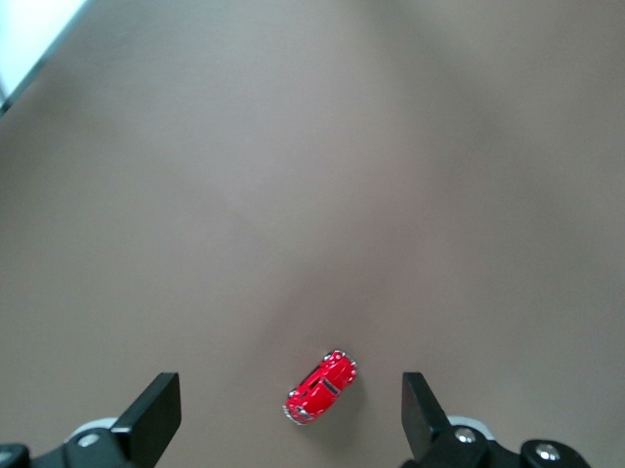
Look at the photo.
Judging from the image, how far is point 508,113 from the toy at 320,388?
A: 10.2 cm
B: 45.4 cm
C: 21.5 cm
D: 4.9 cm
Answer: B
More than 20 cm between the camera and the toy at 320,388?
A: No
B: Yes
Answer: B
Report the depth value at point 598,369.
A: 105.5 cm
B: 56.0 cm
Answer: B
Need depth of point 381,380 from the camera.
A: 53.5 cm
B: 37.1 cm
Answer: A
